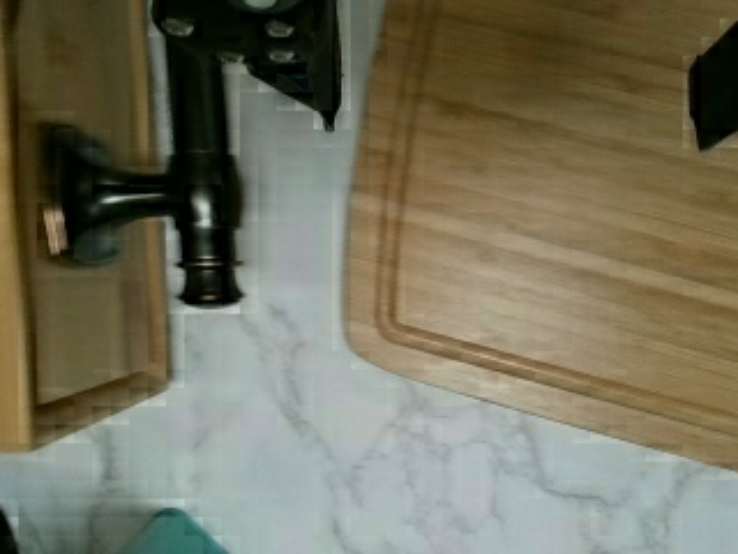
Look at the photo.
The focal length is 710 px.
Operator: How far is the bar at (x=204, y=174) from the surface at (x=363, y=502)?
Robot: 18.6 centimeters
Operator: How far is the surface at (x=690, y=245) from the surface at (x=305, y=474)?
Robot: 21.2 centimeters
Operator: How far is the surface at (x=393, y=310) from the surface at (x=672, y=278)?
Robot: 12.7 centimeters
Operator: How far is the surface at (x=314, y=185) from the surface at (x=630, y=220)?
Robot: 14.9 centimeters
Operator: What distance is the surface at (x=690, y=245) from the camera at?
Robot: 32.0 centimeters
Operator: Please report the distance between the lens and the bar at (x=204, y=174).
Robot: 26.2 centimeters
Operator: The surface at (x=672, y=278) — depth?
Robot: 32.2 centimeters
